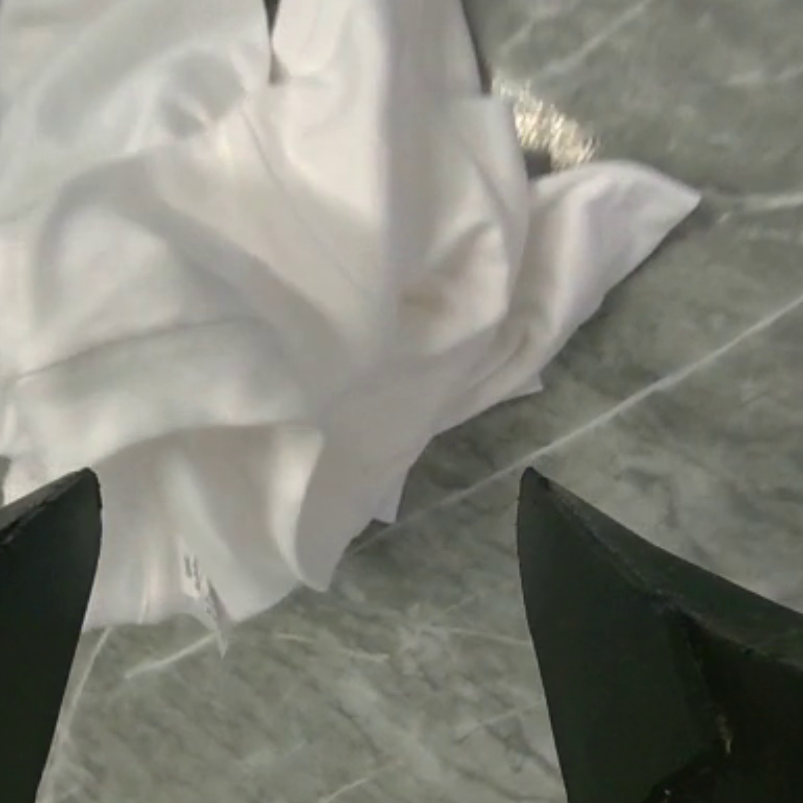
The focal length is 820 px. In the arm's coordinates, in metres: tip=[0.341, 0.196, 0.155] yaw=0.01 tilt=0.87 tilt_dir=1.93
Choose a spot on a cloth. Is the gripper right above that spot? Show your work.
Cloth: pixel (263, 251)
Going straight down, the gripper lands at: (464, 422)
Error right in the picture ~ -0.036 m
Error up in the picture ~ 0.049 m
Picture right, in the arm's axes = (cos(yaw), sin(yaw)) = (cos(0.01), sin(0.01)) = (1.000, 0.010)
Picture up, in the arm's axes = (-sin(yaw), cos(yaw)) = (-0.010, 1.000)
Move = error right * picture right + error up * picture up = -0.036 * (1.000, 0.010) + 0.049 * (-0.010, 1.000) = (-0.036, 0.049) m
Goal = tip + move = (0.341, 0.196) + (-0.036, 0.049) = (0.305, 0.245) m
Distance to move = sqrt((-0.036)**2 + 0.049**2) = 0.061 m
Lined up (within 0.02 m)? 0.061 >= 0.02, so no
